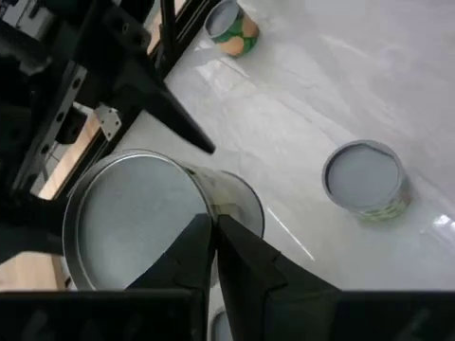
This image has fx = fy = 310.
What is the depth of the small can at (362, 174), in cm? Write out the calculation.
True size: about 7.4 cm
Opposite edges: (352, 142), (378, 220)
Size in the image = sqrt((378 - 352)^2 + (220 - 142)^2) = 82 px
Distance = focal length * true size / size in the image = 310 * 7.4 / 82 = 28.0 cm
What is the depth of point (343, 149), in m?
0.28
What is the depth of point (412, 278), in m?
0.26
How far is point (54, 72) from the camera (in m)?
0.15
